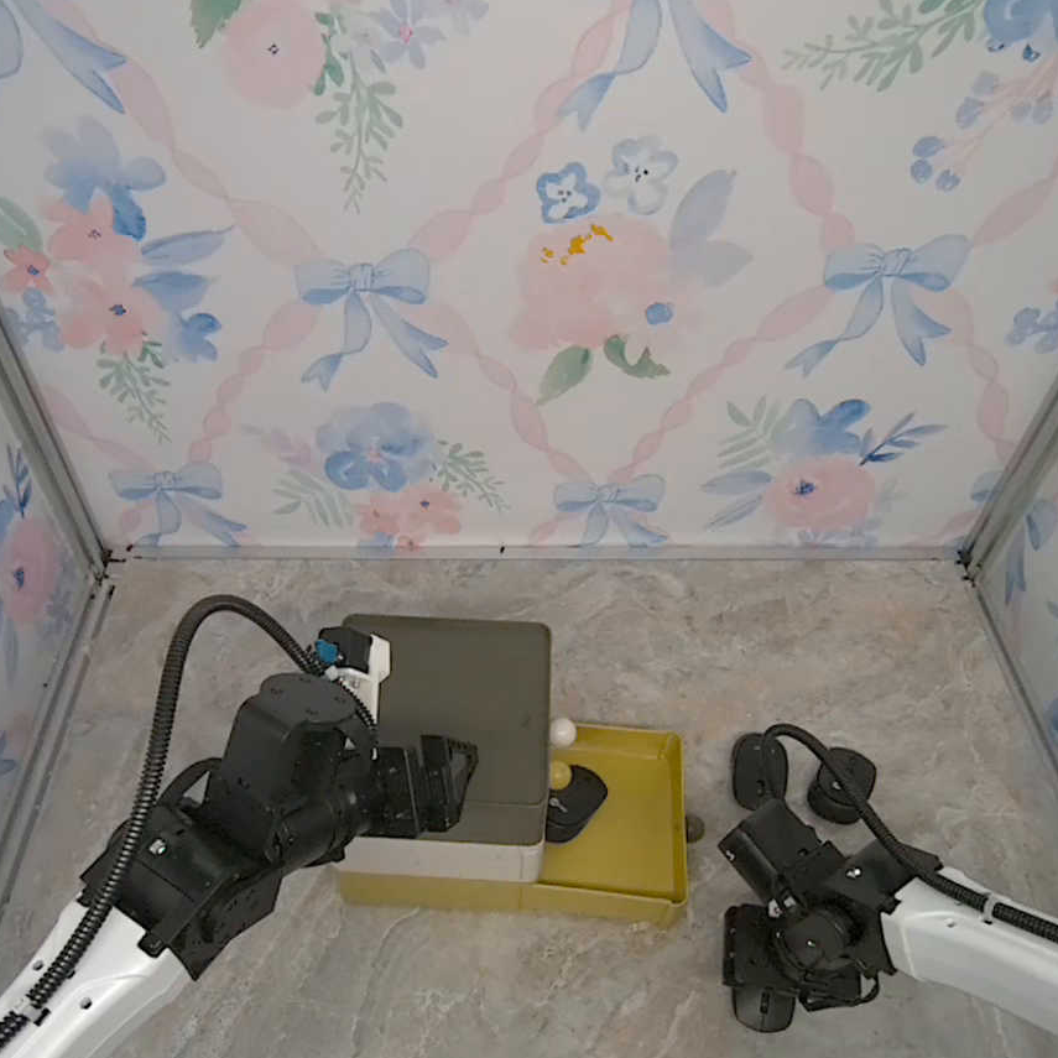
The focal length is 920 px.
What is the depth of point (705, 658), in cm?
113.6
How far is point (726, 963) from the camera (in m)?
0.81
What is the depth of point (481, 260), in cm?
96.5
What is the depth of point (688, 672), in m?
1.12
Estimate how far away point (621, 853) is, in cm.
96.6
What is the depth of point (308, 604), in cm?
118.2
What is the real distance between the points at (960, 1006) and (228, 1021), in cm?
68.5
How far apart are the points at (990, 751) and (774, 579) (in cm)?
33.1
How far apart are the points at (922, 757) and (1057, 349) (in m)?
0.48
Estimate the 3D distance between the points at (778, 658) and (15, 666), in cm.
91.7
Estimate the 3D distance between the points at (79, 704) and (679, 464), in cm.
79.3
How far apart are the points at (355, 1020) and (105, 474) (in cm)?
74.3
